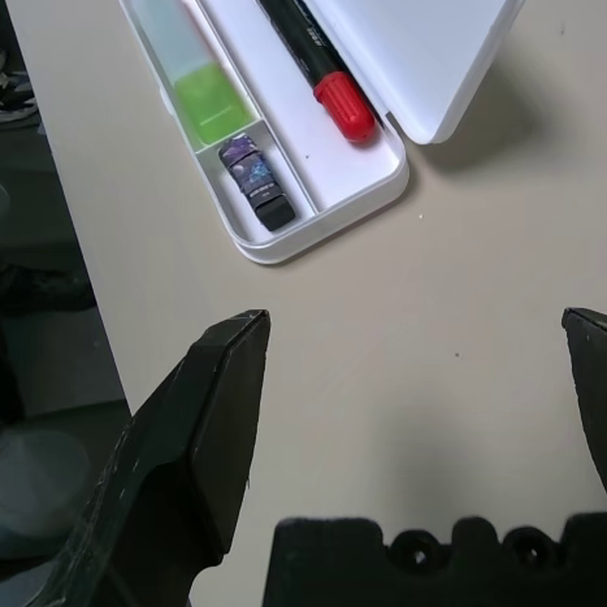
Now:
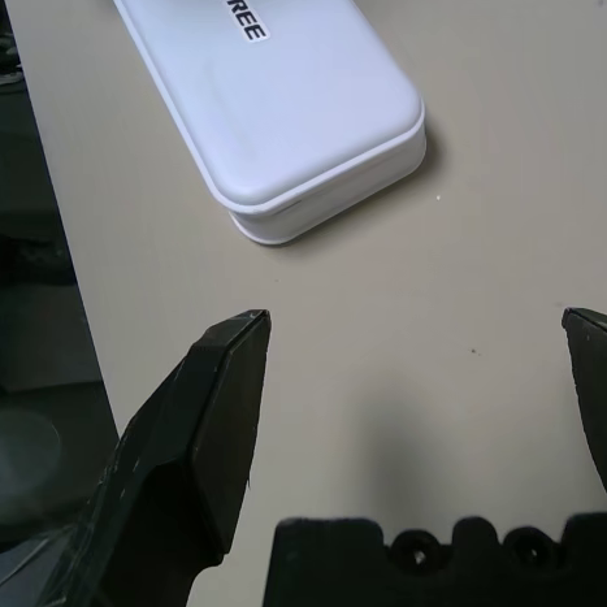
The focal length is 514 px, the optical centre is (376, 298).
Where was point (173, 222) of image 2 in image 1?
[185, 249]
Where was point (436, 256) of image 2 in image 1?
[426, 268]
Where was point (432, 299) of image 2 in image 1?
[424, 308]
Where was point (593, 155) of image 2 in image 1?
[566, 167]
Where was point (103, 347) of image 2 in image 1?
[127, 367]
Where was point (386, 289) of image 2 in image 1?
[382, 300]
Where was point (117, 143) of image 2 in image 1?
[131, 179]
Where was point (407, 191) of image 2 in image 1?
[397, 210]
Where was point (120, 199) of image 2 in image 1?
[136, 230]
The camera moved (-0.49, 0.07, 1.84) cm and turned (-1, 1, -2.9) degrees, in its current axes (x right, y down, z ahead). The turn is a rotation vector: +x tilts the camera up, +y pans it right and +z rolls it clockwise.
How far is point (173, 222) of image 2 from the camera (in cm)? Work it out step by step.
In image 1: (185, 249)
Lens distortion: small
Without the rotation = (185, 249) rotated by (1, -1, 2.9) degrees = (177, 230)
Disparity in y = 230 - 222 = 8 px, too small to triangulate
Depth by eye: about 21.9 cm
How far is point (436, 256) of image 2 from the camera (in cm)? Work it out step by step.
In image 1: (426, 268)
Lens distortion: small
Without the rotation = (426, 268) rotated by (1, -1, 2.9) degrees = (419, 261)
Disparity in x = 419 - 436 = -17 px
Pixels from centre = 419 - 376 = 43 px
Depth = (focal length * move right - pixels from centre * move ahead) / disparity = (514 * (-0.49) - 43 * 1.84) / (-17) = (-251.86 - 79.12) / (-17) = -330.98 / (-17) = 19.5 cm
